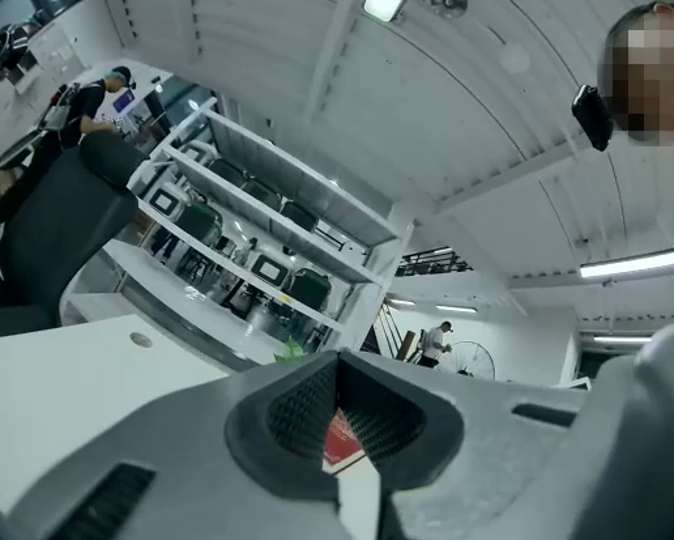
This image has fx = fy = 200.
[request] the depth at pixel [201, 120]? [m]
[reply] 4.37 meters
[request] Kindly provide the distance between pixel [201, 120] and pixel [495, 330]. [m]
[reply] 9.55 meters
[request] How much extra distance from the camera does pixel [397, 194] have compared with pixel [370, 221]? [m]
[reply] 0.63 meters
[request] depth of pixel [481, 311]
[m]
[reply] 3.91 meters
[request] Give the depth of pixel [495, 330] relative to the camera. [m]
[reply] 3.43 meters
